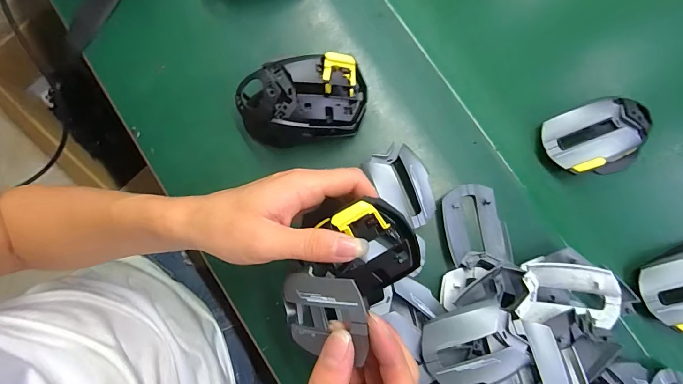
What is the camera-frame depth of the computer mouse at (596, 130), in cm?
36.2
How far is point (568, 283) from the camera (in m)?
0.29
